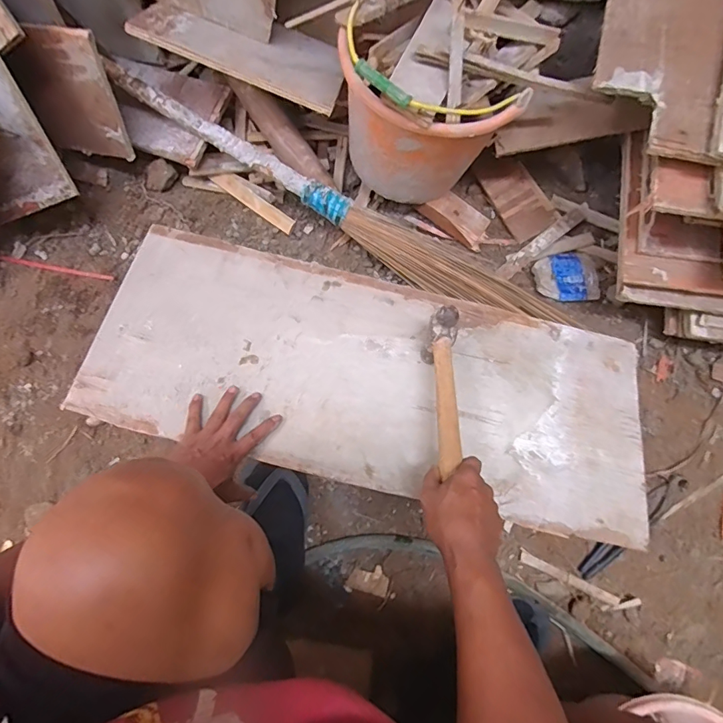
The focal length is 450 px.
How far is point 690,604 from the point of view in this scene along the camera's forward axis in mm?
741

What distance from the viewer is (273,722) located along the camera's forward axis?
1.016 ft

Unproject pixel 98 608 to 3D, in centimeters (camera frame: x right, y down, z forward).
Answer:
(-14.9, 14.0, 25.4)

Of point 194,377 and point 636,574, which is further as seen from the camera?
point 636,574

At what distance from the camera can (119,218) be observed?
34.91 inches

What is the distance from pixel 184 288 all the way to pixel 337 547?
0.48 metres

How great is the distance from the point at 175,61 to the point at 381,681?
120.8 cm

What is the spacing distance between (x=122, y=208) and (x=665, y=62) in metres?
0.93

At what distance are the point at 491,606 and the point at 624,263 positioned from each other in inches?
22.47

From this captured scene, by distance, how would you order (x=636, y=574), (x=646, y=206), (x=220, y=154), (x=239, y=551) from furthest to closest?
1. (x=220, y=154)
2. (x=636, y=574)
3. (x=646, y=206)
4. (x=239, y=551)

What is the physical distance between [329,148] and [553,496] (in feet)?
2.44

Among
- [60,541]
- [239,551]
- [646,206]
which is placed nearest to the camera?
[60,541]

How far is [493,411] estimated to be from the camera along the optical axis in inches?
25.83

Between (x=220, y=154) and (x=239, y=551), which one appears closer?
(x=239, y=551)

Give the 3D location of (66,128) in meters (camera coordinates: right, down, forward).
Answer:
(-0.536, -0.423, 0.814)

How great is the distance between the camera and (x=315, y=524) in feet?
2.45

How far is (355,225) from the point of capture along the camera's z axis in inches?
30.43

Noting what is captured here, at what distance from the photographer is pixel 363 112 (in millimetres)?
645

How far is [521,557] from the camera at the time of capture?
0.74 meters

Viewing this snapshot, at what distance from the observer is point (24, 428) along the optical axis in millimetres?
772

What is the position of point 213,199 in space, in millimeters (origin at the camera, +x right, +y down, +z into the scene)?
(-295, -323, 896)

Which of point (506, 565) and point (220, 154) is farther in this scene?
point (220, 154)

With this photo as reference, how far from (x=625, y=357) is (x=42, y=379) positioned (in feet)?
3.24
